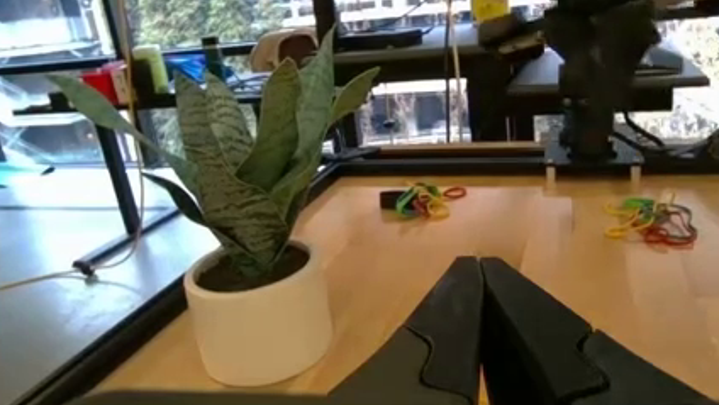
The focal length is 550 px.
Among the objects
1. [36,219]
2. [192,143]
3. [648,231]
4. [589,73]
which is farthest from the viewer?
[36,219]

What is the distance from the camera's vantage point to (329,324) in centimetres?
43.4

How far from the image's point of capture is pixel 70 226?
358.2cm

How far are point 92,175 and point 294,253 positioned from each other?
4678mm

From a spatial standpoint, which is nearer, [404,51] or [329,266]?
[329,266]

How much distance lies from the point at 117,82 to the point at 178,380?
238.0 centimetres

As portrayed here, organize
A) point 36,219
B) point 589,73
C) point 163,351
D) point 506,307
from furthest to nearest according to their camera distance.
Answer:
point 36,219 → point 163,351 → point 589,73 → point 506,307

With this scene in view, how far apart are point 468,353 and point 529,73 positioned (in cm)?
110.0

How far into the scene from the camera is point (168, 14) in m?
3.608

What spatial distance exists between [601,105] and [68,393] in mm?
427

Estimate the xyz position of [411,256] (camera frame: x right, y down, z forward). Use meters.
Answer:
(0.053, 0.054, 0.551)

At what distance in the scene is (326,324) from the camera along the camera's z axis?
424 millimetres

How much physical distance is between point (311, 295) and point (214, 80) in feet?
0.574

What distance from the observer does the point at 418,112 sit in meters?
2.395

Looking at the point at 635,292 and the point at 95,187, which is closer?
the point at 635,292

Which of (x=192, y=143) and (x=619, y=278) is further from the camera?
(x=619, y=278)

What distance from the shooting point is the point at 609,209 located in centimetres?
59.1

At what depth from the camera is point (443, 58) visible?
1063 mm

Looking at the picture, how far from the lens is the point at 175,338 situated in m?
0.472

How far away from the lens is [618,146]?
0.725 metres

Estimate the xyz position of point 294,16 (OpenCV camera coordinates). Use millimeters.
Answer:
(-392, -1143, 3378)

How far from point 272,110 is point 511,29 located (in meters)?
0.195

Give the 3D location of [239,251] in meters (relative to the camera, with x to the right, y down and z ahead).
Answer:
(-0.082, 0.034, 0.395)
